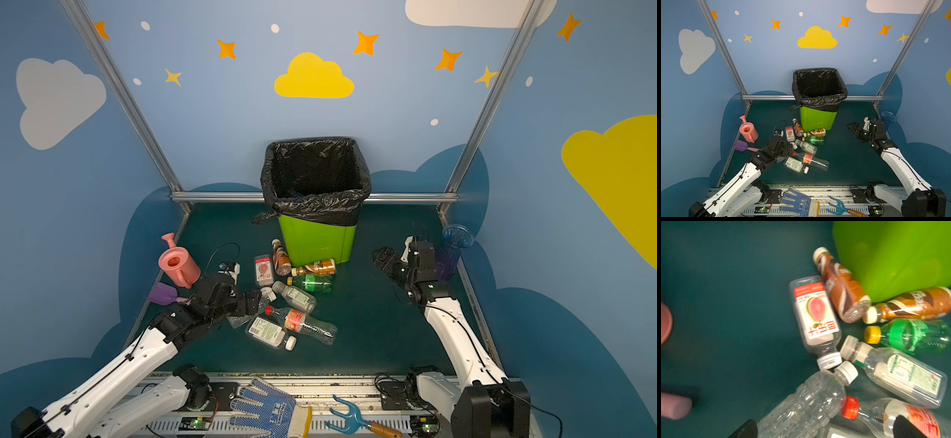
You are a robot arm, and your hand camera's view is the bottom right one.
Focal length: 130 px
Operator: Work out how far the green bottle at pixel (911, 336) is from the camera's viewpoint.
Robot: 22.0 centimeters
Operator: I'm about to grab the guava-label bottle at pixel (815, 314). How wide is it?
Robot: 6.3 centimeters
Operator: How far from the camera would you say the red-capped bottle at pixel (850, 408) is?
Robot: 19.2 centimeters
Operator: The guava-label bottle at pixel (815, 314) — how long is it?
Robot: 15.6 centimeters
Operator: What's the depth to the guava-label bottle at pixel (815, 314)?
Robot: 21.9 centimeters
